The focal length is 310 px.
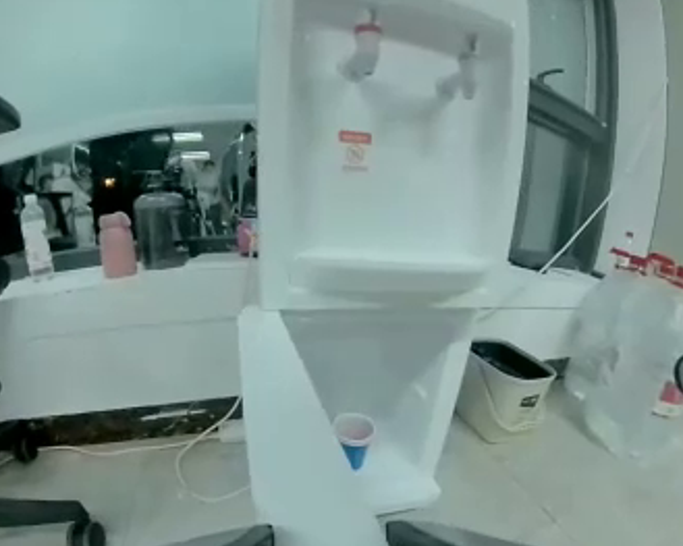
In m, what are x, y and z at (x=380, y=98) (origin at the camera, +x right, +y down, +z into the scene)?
(0.042, -0.186, 0.334)

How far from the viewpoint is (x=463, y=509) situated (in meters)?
0.45

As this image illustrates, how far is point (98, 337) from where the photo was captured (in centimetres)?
52.5

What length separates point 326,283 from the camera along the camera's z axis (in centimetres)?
31.7

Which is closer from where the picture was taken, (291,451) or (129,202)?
(291,451)

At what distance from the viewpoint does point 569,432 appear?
2.249ft

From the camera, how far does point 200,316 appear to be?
0.59 metres

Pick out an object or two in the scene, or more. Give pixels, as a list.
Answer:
- white water dispenser [383,113]

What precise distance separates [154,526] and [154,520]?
0.046ft

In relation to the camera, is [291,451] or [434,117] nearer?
[291,451]

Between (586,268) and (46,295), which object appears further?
(586,268)

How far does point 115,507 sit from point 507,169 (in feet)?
2.65

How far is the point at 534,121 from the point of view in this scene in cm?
125.4

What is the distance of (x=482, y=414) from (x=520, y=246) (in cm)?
126.0

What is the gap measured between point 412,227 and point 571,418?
85.8cm

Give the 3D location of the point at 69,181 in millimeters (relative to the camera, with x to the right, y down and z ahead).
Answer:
(-816, -342, 812)

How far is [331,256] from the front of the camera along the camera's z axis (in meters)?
0.32

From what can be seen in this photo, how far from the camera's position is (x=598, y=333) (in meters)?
0.83
